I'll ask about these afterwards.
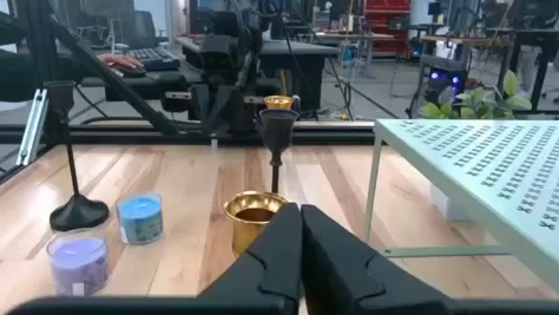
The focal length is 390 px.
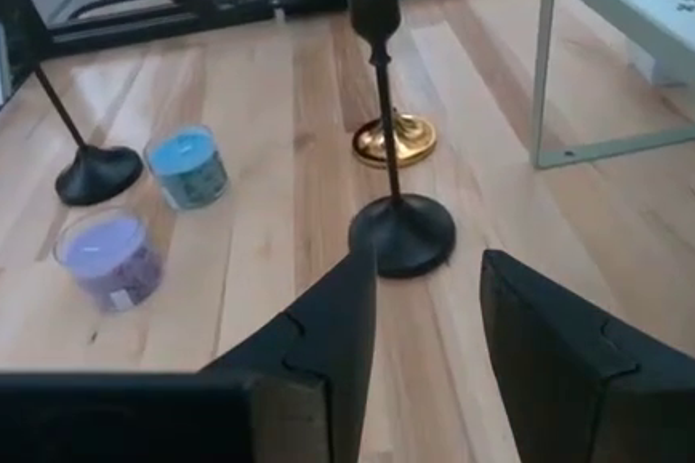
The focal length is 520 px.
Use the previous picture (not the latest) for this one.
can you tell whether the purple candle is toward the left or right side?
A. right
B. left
B

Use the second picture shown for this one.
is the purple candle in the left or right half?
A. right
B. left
B

